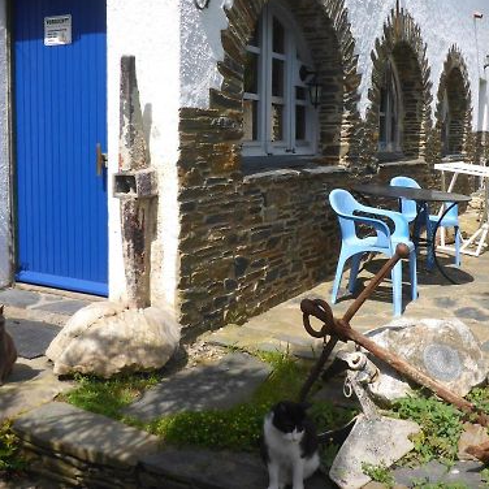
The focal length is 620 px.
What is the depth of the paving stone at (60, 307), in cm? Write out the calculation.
Endpoints: (31, 309), (90, 302)
Actual size ≈ 41.0 cm
Size in pixels = √((90 − 31)² + (309 − 302)²) = 59 px
Depth = focal length × actual size / size in pixels = 620 × 41.0 / 59 = 430.8 cm
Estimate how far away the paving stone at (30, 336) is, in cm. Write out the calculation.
Endpoints: (7, 328), (59, 328)
Actual size ≈ 32.8 cm
Size in pixels = 59 − 7 = 52 px
Depth = focal length × actual size / size in pixels = 620 × 32.8 / 52 = 391.1 cm
